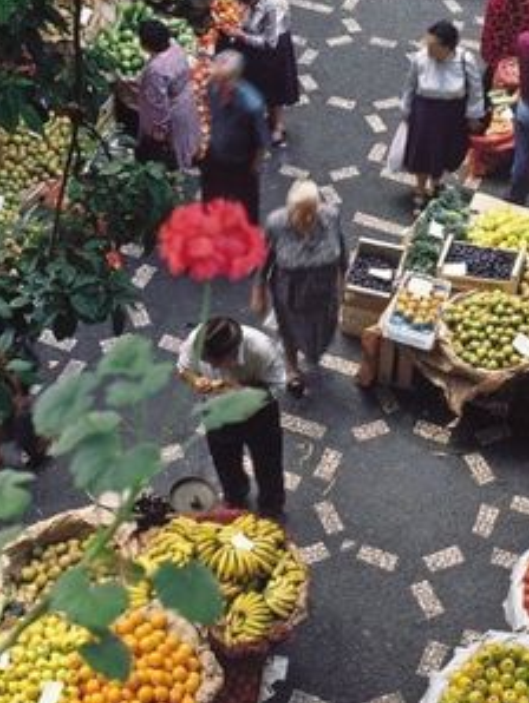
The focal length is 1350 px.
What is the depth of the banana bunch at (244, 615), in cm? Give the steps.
Edges: (245, 591), (245, 645)
True span: about 23.9 cm
Apparent span = 645 - 591 = 54 px
Distance = focal length * true span / apparent span = 1350 * 23.9 / 54 = 597.5 cm
